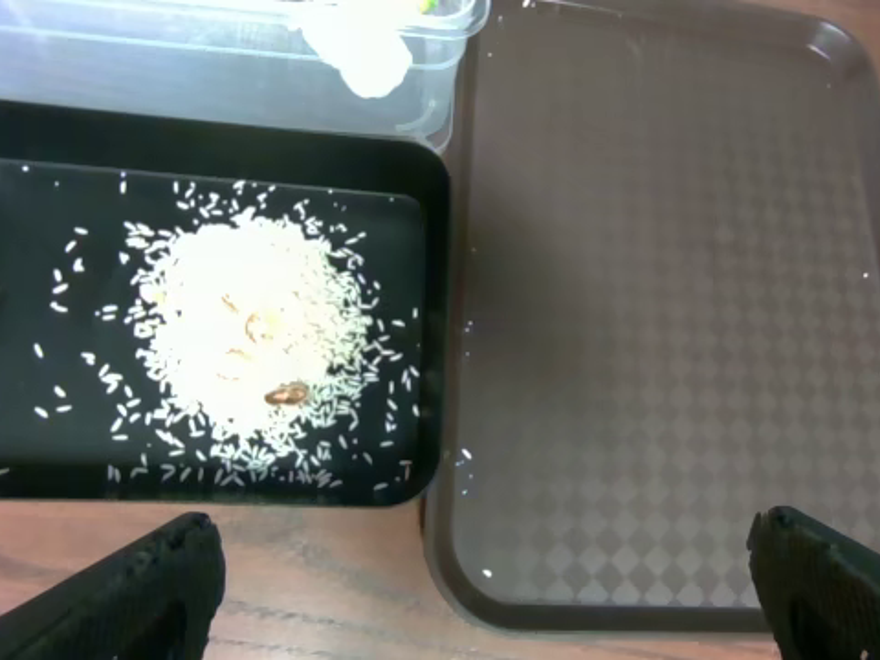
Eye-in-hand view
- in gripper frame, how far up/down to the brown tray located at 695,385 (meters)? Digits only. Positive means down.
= 0.106
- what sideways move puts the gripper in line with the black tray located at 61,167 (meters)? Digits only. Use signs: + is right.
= -0.230
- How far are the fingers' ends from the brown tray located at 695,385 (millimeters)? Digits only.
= 276
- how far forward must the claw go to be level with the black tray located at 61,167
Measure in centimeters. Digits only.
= 25.6
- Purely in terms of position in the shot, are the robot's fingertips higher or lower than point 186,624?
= higher
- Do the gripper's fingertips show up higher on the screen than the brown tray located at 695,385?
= no
